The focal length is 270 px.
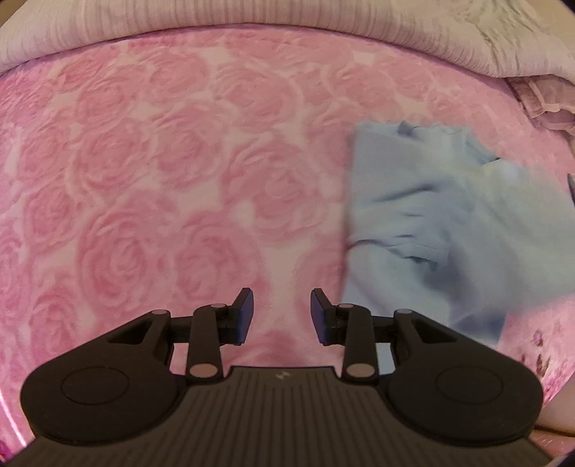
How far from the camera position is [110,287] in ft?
0.785

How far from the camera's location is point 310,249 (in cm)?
29.0

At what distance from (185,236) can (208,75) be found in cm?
25.9

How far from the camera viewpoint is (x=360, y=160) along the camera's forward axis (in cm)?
33.5

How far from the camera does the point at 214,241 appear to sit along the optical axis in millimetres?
277

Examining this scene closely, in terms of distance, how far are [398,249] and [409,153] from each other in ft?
0.508

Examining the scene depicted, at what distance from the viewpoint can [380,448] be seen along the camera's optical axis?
35 millimetres

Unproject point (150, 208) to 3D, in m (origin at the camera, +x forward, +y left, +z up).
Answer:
(0.278, 0.150, 0.024)

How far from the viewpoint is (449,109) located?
1.396ft

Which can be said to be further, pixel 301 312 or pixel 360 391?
pixel 301 312

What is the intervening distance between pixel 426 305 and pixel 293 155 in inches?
9.61

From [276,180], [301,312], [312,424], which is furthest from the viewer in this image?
[276,180]

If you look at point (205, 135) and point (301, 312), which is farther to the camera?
point (205, 135)

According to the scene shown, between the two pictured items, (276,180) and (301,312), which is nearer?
(301,312)

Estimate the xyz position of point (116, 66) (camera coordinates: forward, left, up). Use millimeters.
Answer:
(341, 295, 289)

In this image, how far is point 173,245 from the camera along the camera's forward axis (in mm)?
268

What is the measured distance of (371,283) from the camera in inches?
10.72

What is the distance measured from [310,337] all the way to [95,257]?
25.3 cm

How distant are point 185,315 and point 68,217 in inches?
7.81

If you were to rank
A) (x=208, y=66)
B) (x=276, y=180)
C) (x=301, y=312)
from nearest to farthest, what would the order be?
(x=301, y=312)
(x=276, y=180)
(x=208, y=66)

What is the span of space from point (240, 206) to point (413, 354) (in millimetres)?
254

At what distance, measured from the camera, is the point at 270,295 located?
0.874 feet

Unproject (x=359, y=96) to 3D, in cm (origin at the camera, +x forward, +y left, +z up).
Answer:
(38.3, -12.5, 21.7)
